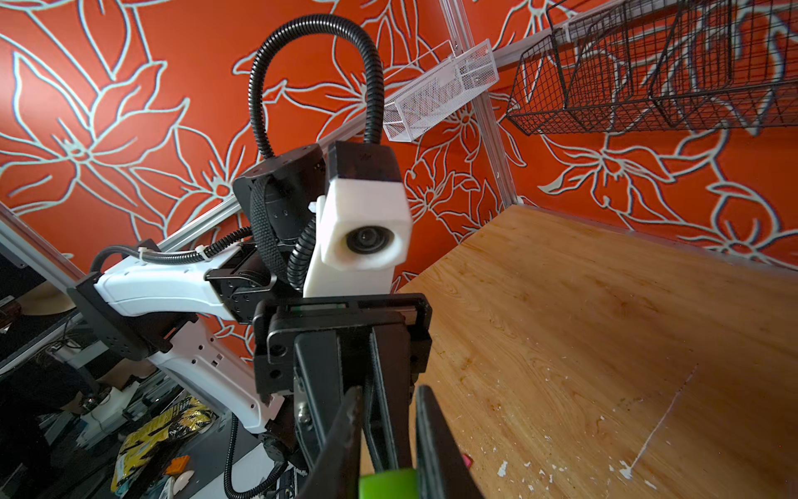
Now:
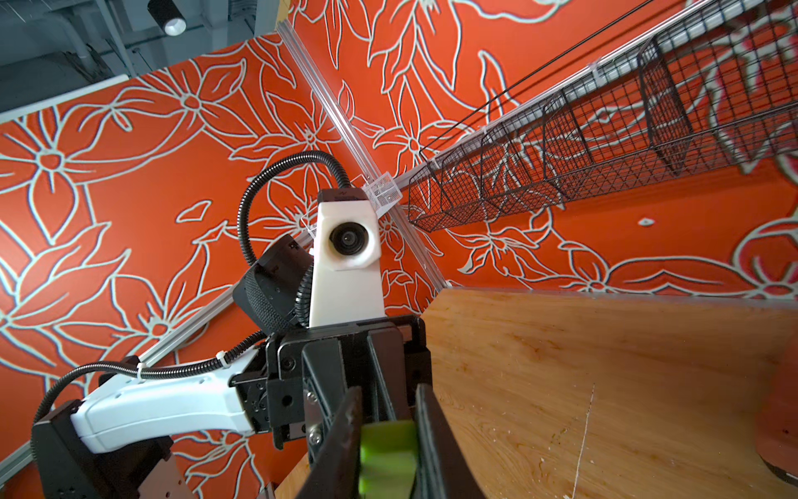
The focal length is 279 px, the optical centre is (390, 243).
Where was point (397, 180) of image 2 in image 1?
[498, 54]
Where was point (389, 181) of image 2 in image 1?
[484, 55]
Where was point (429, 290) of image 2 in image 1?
[495, 203]
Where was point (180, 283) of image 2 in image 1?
[239, 146]
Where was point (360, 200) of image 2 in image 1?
moved
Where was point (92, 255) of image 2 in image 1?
[153, 99]
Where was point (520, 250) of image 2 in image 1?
[640, 181]
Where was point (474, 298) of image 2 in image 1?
[550, 224]
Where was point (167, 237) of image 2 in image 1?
[224, 90]
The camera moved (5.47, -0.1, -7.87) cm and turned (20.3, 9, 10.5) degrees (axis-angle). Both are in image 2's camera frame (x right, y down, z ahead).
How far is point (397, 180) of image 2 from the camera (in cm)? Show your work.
In image 1: (498, 54)
Lens distortion: small, but non-square pixels can throw off triangulation
Estimated depth ≈ 84.0 cm
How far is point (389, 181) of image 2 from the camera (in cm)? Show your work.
In image 1: (484, 55)
Lens distortion: small, but non-square pixels can throw off triangulation
Estimated depth ≈ 79.2 cm
